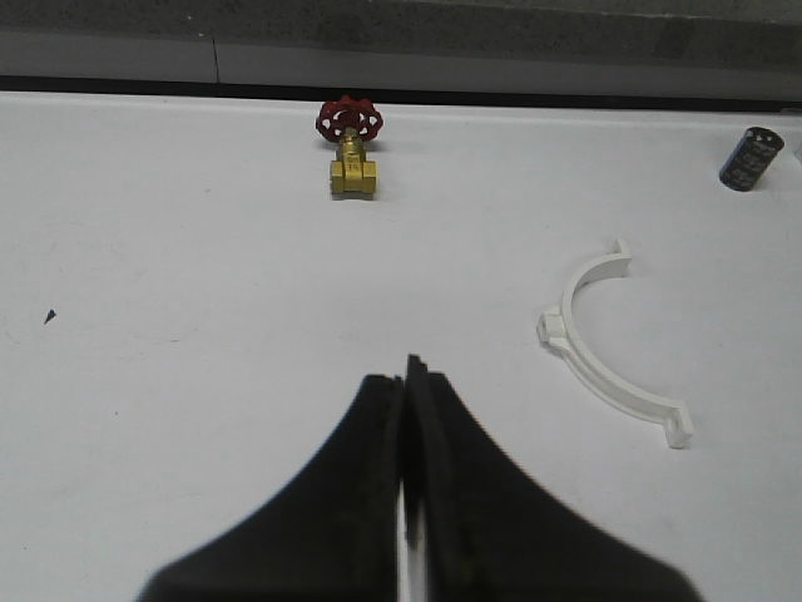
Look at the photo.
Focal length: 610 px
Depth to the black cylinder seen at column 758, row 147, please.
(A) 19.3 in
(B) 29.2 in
A
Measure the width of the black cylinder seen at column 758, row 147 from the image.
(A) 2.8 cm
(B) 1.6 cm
A
